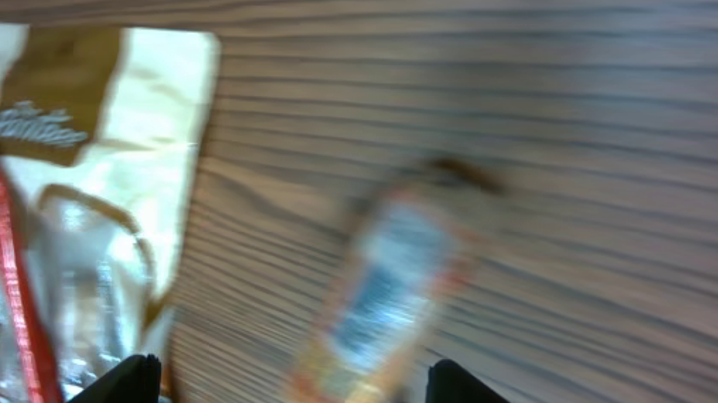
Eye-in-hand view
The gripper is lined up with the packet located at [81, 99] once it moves 3.7 inches to the left and 1.3 inches up.
